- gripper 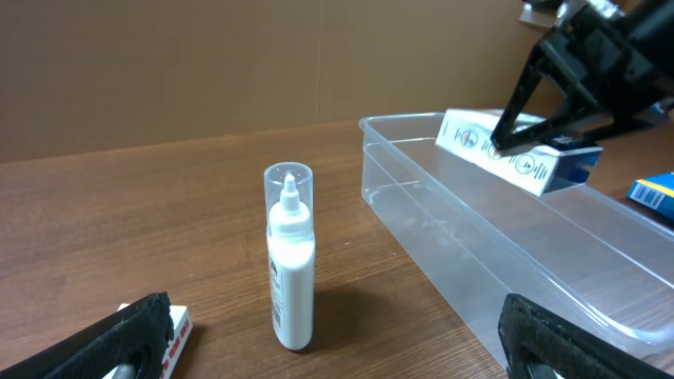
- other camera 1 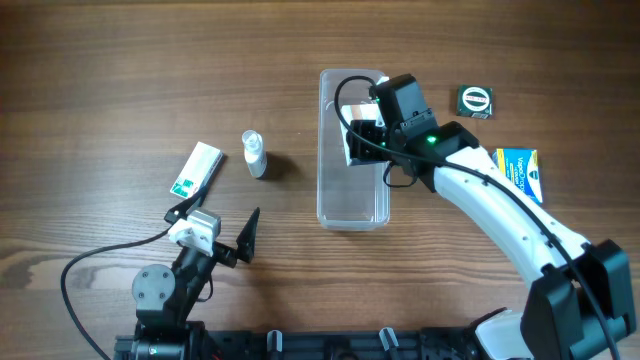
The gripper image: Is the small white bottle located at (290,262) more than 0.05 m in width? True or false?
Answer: false
